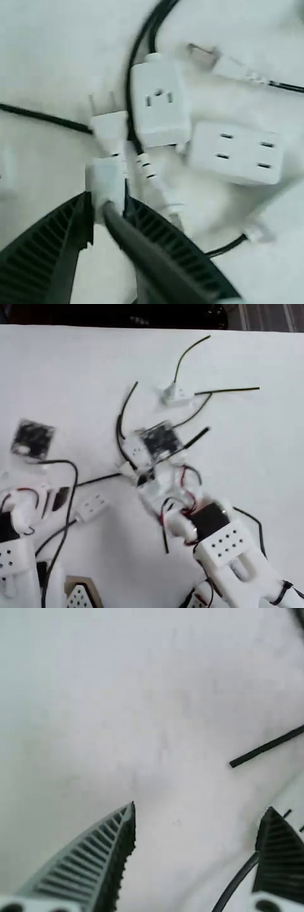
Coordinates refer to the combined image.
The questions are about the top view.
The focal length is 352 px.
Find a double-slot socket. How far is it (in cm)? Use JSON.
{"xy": [243, 152], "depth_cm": 19.4}
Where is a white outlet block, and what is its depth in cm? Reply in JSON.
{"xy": [160, 105], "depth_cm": 19.7}
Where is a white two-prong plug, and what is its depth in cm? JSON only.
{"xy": [105, 180], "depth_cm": 13.3}
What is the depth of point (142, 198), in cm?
20.9
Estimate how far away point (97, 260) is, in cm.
20.1
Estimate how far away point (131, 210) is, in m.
0.12
